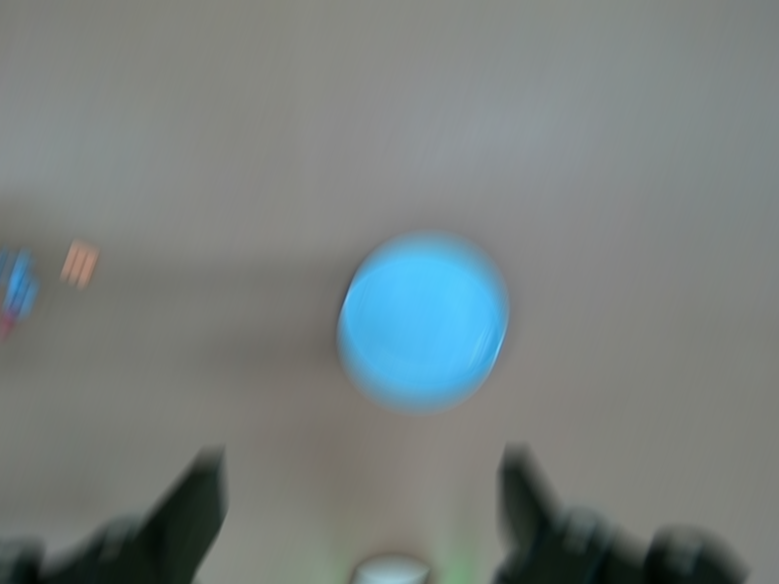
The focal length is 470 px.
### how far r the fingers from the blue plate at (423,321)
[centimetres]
Approx. 42.5 cm

